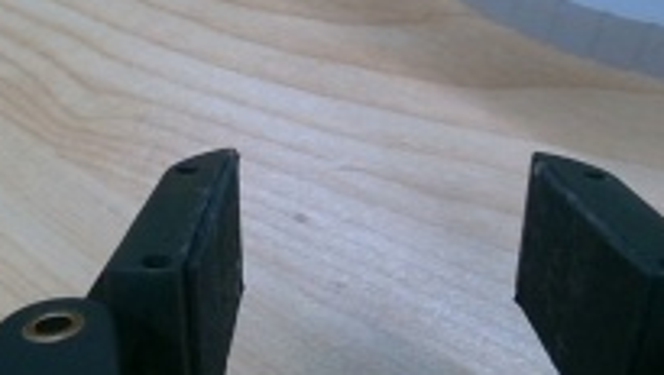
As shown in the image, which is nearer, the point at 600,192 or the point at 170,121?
the point at 600,192

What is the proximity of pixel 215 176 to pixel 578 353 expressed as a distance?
0.052 metres

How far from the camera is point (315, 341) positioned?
13.1 centimetres

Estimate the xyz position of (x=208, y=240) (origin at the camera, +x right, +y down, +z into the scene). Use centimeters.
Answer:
(-1.5, 0.6, 8.3)

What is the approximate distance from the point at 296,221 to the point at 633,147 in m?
0.074

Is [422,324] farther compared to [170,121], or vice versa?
[170,121]

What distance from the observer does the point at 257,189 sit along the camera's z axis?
0.150 meters

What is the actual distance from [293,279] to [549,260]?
0.057 metres

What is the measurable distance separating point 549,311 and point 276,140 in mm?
79

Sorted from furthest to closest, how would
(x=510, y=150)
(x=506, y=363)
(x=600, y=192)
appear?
(x=510, y=150) > (x=506, y=363) > (x=600, y=192)

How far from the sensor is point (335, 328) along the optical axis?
0.133 meters

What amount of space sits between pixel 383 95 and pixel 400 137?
0.041 feet

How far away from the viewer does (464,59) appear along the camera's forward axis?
0.551 ft

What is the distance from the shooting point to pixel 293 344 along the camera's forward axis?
13.1 cm

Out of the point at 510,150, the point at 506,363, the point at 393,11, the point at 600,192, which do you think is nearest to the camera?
the point at 600,192

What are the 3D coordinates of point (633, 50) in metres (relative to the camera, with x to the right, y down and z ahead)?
(0.068, -0.031, 0.159)

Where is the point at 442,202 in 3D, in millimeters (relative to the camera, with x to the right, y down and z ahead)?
(23, 3, 147)

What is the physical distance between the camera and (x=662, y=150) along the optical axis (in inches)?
5.97

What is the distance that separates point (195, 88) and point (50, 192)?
4.1cm

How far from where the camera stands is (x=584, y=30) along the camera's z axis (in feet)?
0.528

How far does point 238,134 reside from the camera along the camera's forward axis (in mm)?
159

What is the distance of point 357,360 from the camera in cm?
12.9

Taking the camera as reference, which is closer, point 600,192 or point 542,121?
point 600,192
